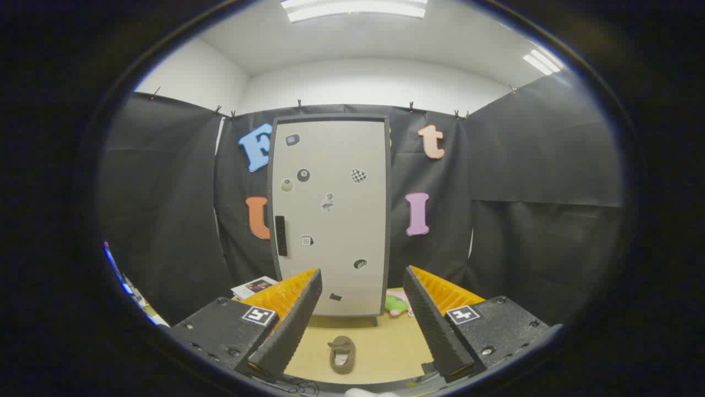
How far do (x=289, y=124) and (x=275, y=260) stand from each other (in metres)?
0.53

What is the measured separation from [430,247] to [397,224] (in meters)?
0.35

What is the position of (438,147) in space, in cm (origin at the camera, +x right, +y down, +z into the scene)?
(59.9, -49.8, 119.1)

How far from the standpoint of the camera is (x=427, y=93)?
1210 millimetres

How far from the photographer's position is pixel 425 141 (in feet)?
3.88

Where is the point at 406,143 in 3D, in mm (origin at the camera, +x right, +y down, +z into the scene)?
(352, -517, 1196)

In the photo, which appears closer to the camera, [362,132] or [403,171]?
[362,132]

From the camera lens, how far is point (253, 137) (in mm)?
1054

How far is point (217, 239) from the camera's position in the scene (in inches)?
42.88

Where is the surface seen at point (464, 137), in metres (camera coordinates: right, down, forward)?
(0.777, -0.573, 1.060)

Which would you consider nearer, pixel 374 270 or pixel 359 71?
pixel 374 270

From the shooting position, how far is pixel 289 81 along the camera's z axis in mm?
1224

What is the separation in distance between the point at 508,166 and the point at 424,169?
2.012ft

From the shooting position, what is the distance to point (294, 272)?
1.847ft

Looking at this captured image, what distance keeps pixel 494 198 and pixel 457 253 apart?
579 mm

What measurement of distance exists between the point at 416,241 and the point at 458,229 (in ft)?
1.12

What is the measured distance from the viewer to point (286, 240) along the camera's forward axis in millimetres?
552

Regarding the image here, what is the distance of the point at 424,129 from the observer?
1171 millimetres

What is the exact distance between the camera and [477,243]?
1015 mm

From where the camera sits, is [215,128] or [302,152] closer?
[302,152]

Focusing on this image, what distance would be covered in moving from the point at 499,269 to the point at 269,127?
188.1cm
